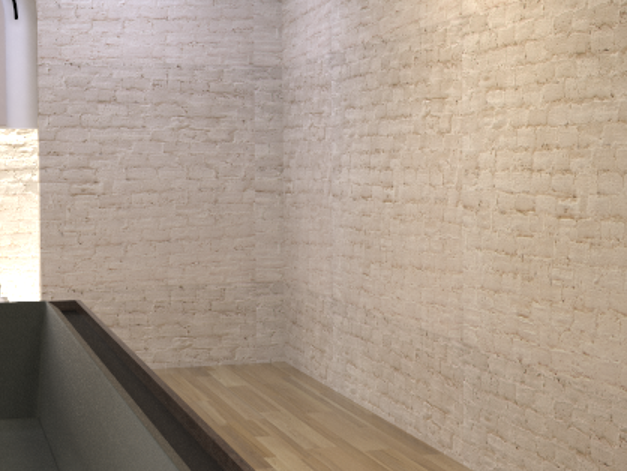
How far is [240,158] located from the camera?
10.9 m

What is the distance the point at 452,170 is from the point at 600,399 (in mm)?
2011

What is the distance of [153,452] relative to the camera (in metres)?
3.26

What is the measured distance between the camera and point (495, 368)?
22.4 ft

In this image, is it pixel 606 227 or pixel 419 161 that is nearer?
pixel 606 227

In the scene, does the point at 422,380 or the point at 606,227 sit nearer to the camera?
the point at 606,227

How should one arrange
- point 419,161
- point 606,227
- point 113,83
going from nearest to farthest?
1. point 606,227
2. point 419,161
3. point 113,83

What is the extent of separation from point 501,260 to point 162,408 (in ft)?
9.97

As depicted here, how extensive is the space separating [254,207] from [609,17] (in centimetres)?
576

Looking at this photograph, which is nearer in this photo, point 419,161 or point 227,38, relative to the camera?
point 419,161

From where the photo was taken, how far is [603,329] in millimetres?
5665

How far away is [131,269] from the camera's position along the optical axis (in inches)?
423

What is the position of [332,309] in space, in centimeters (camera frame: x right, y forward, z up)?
(14, 972, -54)

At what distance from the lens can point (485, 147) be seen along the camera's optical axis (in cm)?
688

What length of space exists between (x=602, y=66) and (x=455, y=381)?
238cm

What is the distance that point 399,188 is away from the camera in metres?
8.20

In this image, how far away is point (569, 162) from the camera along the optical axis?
5.94 meters

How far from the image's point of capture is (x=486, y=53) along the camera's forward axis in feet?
22.4

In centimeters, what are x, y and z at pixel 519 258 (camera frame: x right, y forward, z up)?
(102, 649, -11)

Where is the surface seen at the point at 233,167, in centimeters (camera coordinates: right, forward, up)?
(-65, 1093, 56)

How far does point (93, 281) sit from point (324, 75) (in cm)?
254

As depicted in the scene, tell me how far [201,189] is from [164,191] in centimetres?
30

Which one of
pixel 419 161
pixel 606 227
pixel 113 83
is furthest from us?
pixel 113 83
